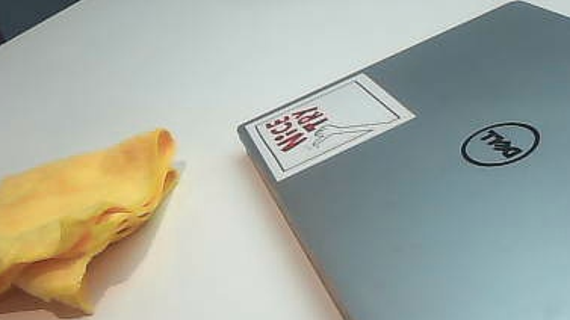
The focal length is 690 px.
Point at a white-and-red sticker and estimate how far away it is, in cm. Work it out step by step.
Location: (346, 115)
Edges: (261, 153), (388, 94)
Apparent size = √((388 − 261)² + (153 − 94)²) = 140 px
Physical size ≈ 8.9 cm
Distance from the camera = focal length × physical size ÷ apparent size = 690 × 8.9 ÷ 140 = 43.9 cm
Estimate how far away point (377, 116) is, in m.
0.42
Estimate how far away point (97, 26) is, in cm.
89.4
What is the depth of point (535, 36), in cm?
44.7
